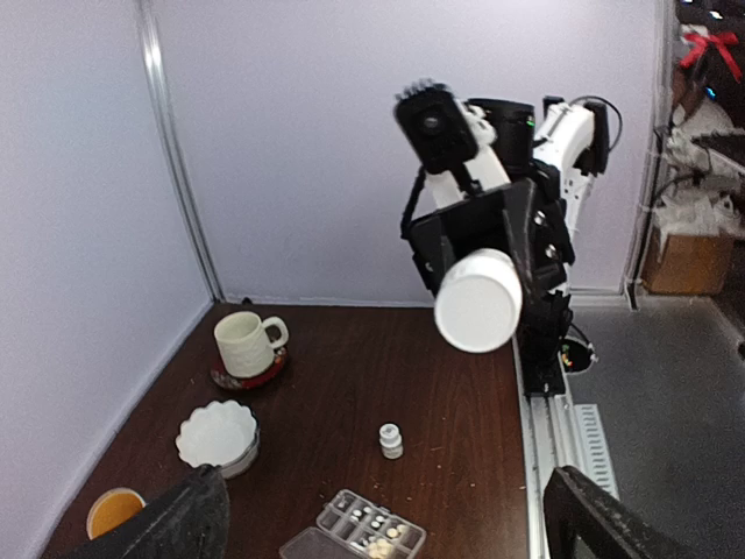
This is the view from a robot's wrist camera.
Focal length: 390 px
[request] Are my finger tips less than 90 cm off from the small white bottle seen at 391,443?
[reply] yes
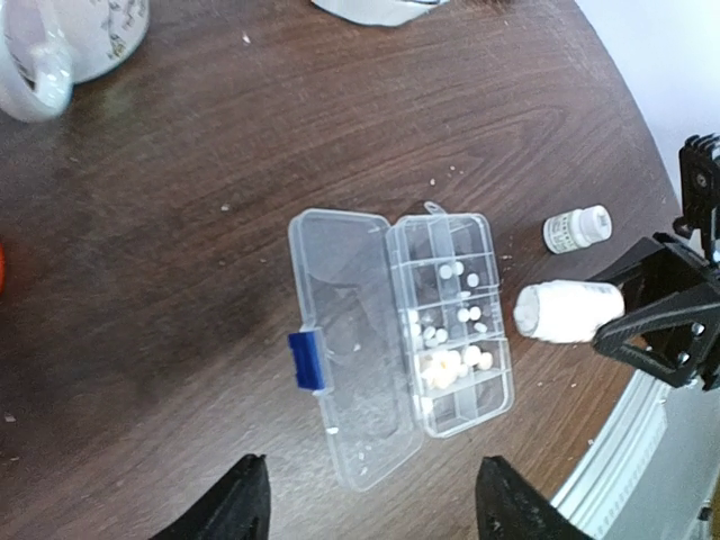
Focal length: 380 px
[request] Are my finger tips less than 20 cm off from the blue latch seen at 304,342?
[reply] yes
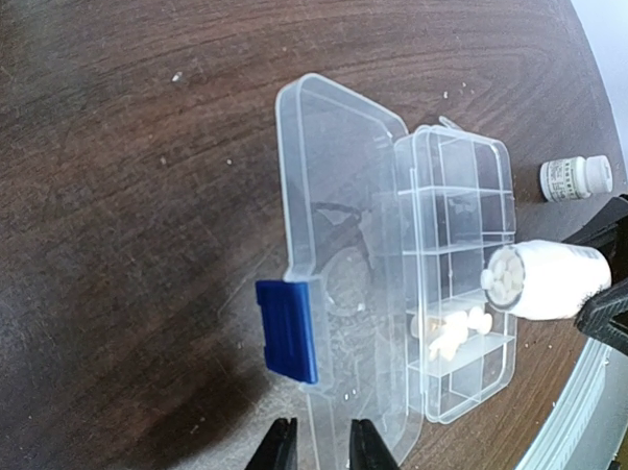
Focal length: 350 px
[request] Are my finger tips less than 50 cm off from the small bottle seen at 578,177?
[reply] yes
